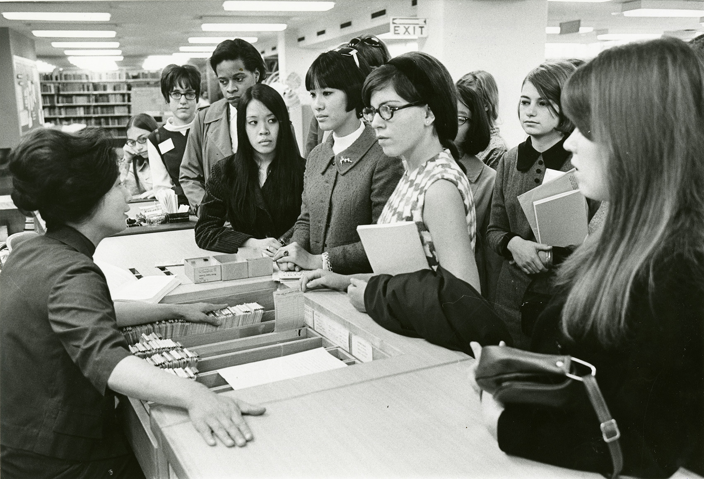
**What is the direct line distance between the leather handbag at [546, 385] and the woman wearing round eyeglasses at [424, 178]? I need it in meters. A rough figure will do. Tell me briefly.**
Approximately 0.7 m.

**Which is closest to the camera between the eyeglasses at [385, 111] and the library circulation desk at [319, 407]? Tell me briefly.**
The library circulation desk, it seems.

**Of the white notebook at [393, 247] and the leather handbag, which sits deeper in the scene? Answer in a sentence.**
My answer is the white notebook.

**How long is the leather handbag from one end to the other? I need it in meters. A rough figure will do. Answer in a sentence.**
I'd say 0.2 m.

